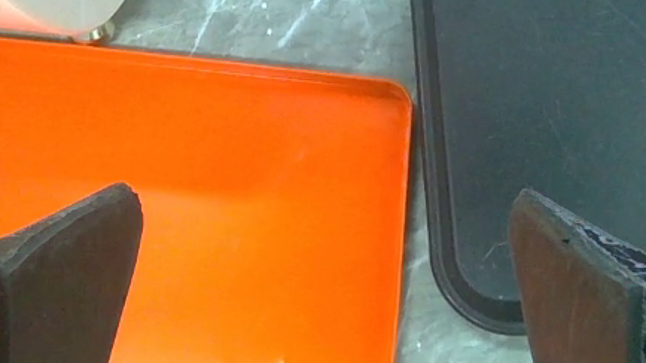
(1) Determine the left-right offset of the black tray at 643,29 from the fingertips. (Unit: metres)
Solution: Right: 0.171 metres.
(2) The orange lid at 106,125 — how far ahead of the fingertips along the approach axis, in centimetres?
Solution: Approx. 13.5 centimetres.
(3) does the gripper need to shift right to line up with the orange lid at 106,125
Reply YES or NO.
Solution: NO.
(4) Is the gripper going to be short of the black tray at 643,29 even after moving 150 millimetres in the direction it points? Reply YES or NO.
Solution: YES.
